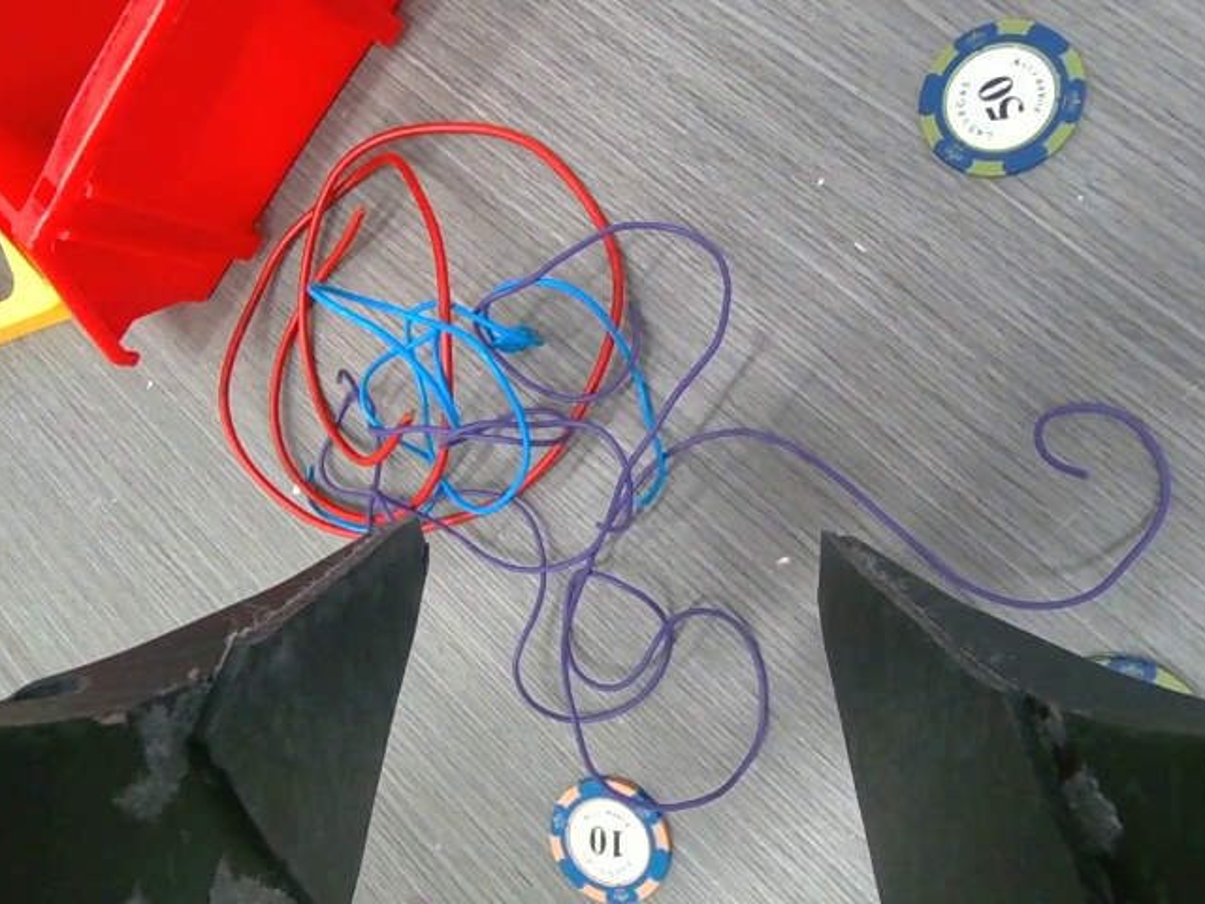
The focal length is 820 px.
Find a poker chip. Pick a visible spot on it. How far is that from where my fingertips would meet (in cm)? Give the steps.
Where the fingertips would meet: at (616, 547), depth ~ 14.9 cm
Poker chip: at (1002, 95), depth ~ 21.2 cm
Ahead = object depth - fingertip depth = 21.2 - 14.9 = 6.3 cm
Right of the fingertips ~ 10.0 cm
Down from the fingertips ~ -11.1 cm
Total distance = sqrt(ahead**2 + right**2 + down**2) = sqrt(6.3**2 + 10.0**2 + (-11.1)**2) = 16.2 cm
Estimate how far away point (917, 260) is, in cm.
22.2
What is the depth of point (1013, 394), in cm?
21.5
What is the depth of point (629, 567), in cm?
25.3
